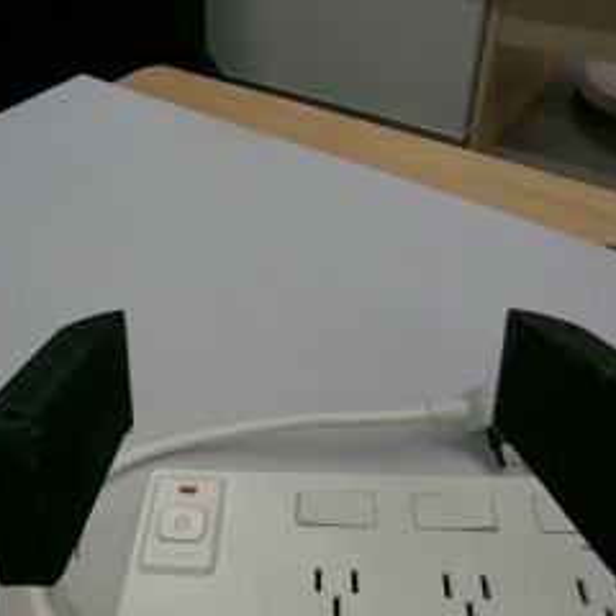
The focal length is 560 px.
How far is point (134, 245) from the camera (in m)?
0.383
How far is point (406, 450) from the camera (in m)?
0.254
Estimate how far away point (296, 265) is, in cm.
35.3
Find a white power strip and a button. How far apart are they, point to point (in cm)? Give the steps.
White power strip: pixel (265, 545), depth ≈ 20.4 cm
Button: pixel (445, 512), depth ≈ 20.6 cm
Difference in the image plane ≈ 6.8 cm
Depth difference = 20.6 - 20.4 = 0.2 cm
Total distance = sqrt(difference in the image plane^2 + depth difference^2) = sqrt(6.8^2 + 0.2^2) = 6.8 cm
